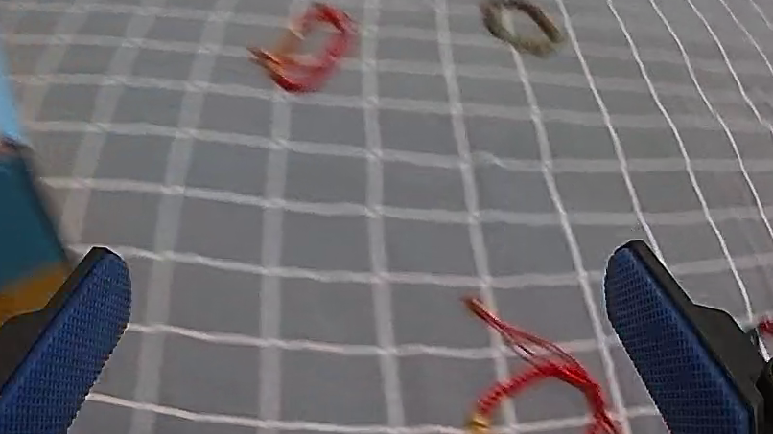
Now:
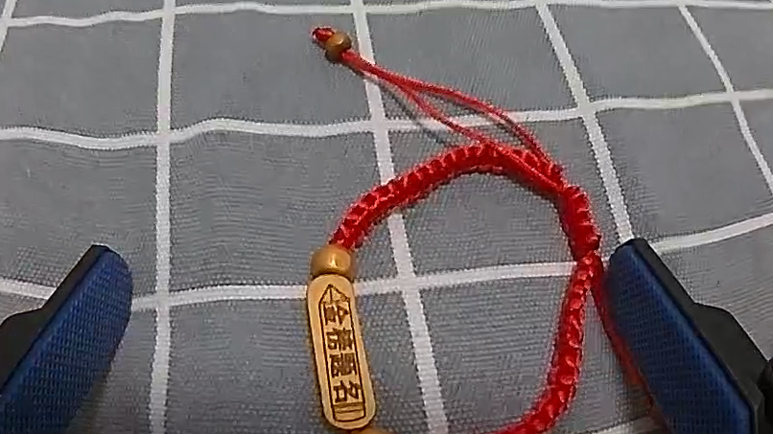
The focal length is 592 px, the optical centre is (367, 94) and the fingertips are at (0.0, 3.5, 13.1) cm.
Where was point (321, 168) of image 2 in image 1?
[470, 373]
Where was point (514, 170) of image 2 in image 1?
[565, 376]
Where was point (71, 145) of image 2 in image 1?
[334, 353]
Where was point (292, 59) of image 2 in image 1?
[453, 312]
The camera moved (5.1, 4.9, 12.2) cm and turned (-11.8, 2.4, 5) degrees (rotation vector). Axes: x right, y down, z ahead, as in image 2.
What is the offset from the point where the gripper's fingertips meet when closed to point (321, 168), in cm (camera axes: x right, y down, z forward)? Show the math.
Match in image 1: (470, 373)
Lens distortion: too large to triangulate
Depth by eye ≈ 12.1 cm
Right of the camera = (x - centre x) * depth / focal length = (321 - 367) * 12.1 / 592 = -0.9 cm
Down from the camera = (y - centre y) * depth / focal length = (168 - 94) * 12.1 / 592 = 1.5 cm
From the fingertips = (right, down, depth) - fingertips = (-0.9, 1.5, 12.1) - (0.0, 3.5, 13.1) = (-0.9, -2.0, -1.0) cm
Would closing now pinch that exact spot? no
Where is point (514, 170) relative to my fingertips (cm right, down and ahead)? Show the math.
Match in image 1: (565, 376)
Lens distortion: too large to triangulate
Depth by eye ≈ 12.1 cm
Right of the camera = (x - centre x) * depth / focal length = (514 - 367) * 12.1 / 592 = 3.0 cm
Down from the camera = (y - centre y) * depth / focal length = (170 - 94) * 12.1 / 592 = 1.6 cm
From the fingertips = (right, down, depth) - fingertips = (3.0, 1.6, 12.1) - (0.0, 3.5, 13.1) = (3.0, -1.9, -1.0) cm
Would closing now pinch that exact spot? no
